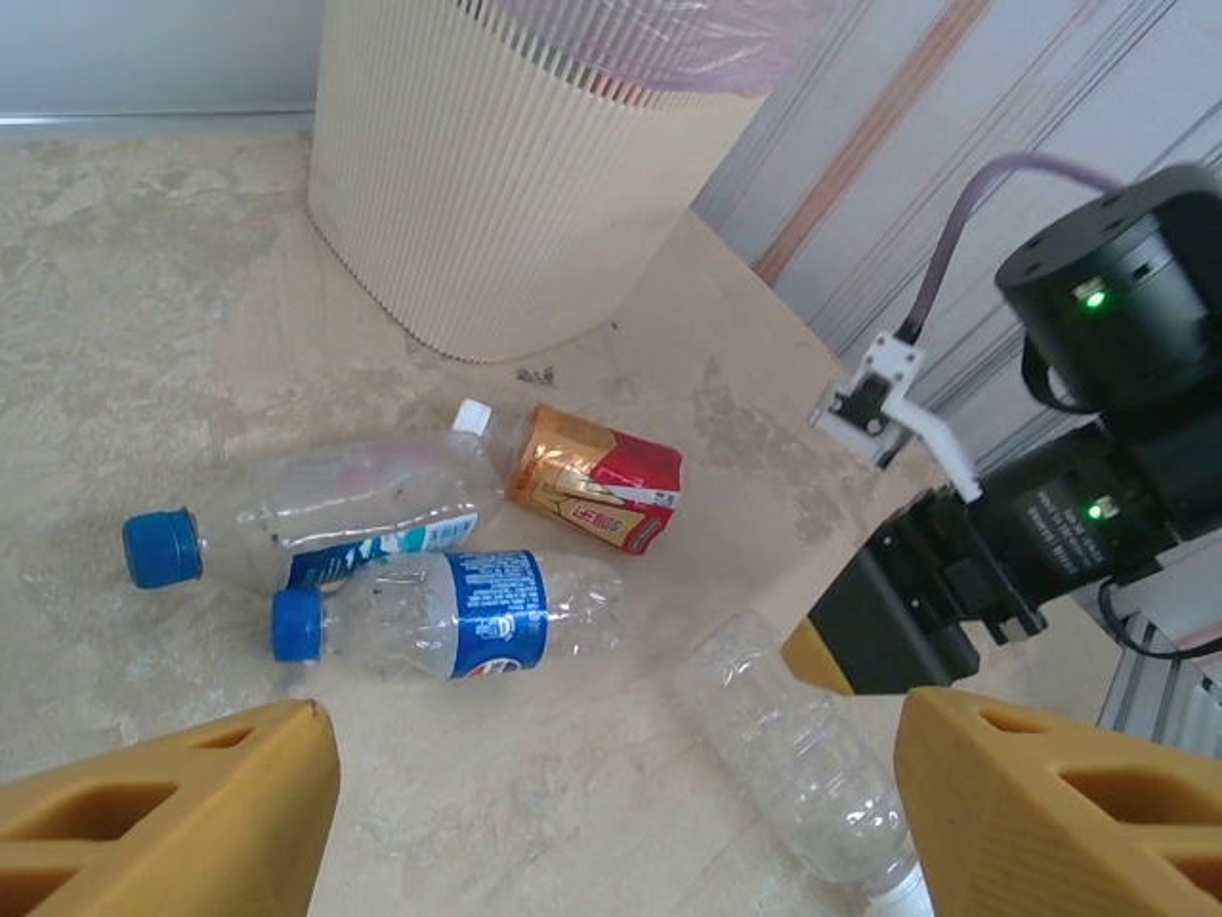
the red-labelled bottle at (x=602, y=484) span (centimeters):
12.9
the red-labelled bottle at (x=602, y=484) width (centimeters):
5.6
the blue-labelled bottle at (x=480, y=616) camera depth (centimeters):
32.1
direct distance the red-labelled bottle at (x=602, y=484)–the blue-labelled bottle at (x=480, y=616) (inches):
4.3
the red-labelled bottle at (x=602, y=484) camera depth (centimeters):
40.2
